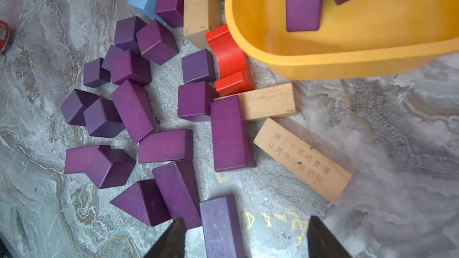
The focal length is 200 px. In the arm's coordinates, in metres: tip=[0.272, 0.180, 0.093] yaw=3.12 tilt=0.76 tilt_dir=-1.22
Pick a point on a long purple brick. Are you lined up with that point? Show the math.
Long purple brick: pixel (175, 175)
Spot straight below the gripper: (275, 201)
Error right in the image ≈ -0.089 m
Error up in the image ≈ 0.019 m
Image right, in the arm's axes = (cos(yaw), sin(yaw)) = (cos(3.12), sin(3.12)) = (-1.000, 0.022)
Image up, in the arm's axes = (-sin(yaw), cos(yaw)) = (-0.022, -1.000)
Move = error right · image right + error up · image up = -0.089 · (-1.000, 0.022) + 0.019 · (-0.022, -1.000) = (0.089, -0.021) m
Target = tip + move = (0.272, 0.180) + (0.089, -0.021) = (0.361, 0.159) m
Distance to move = √(0.089² + (-0.021)²) = 0.091 m
Lined up (within 0.02 m)? 0.091 ≥ 0.02, so no
